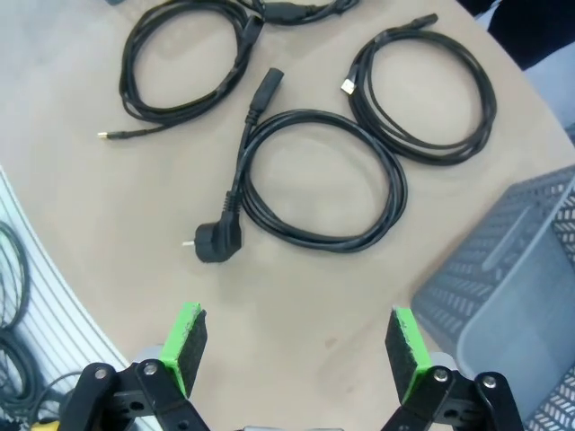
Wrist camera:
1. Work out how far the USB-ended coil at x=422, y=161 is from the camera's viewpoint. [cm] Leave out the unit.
30.5
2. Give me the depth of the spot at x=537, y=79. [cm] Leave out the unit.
110.7
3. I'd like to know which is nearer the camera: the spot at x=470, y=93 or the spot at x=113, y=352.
spot at x=470, y=93
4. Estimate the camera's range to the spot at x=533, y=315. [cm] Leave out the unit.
30.4
